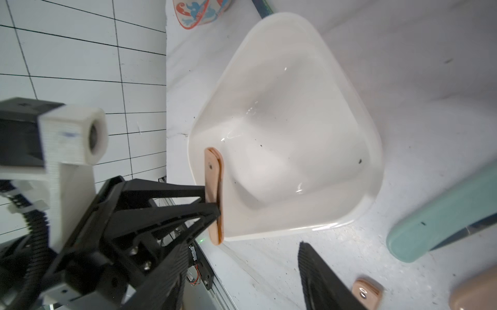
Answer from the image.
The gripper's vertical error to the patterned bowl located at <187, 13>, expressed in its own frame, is 5.9 in up.
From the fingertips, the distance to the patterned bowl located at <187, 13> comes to 12.7 in.
